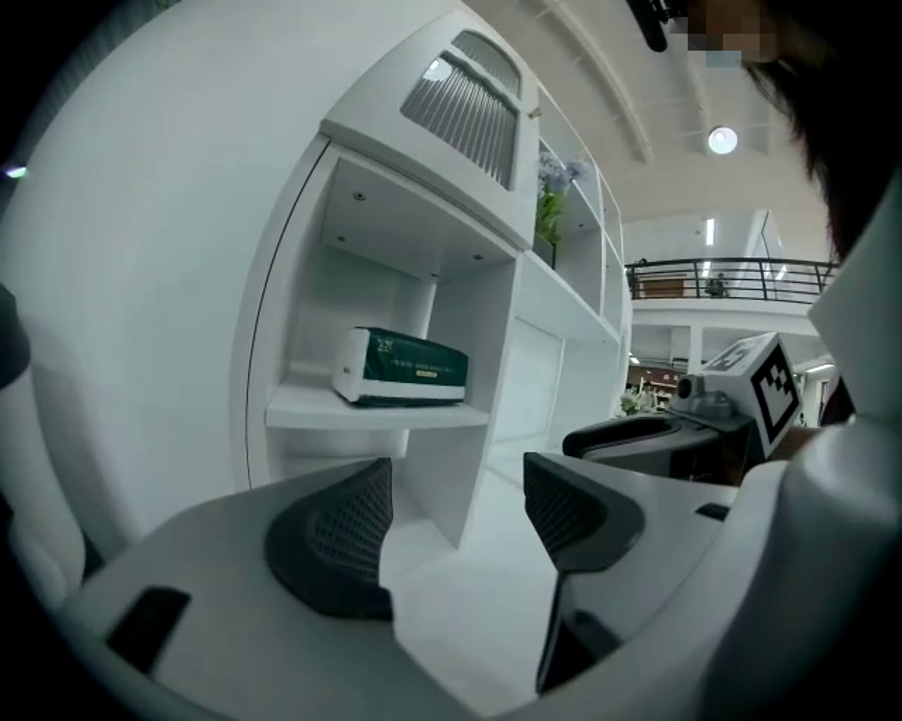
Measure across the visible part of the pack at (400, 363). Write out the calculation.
Real size ~ 7.9 cm
Edges: (395, 405), (405, 334)
Size in the image = sqrt((405 - 395)**2 + (405 - 334)**2) = 72 px
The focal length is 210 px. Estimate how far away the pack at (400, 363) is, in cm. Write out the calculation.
Distance from the camera = focal length * real size / size in the image = 210 * 7.9 / 72 = 23.0 cm
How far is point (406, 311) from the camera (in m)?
0.47
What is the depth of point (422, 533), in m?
0.32
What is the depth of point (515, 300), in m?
0.30
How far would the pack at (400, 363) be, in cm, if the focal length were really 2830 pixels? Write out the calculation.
Distance from the camera = focal length * real size / size in the image = 2830 * 7.9 / 72 = 310.5 cm
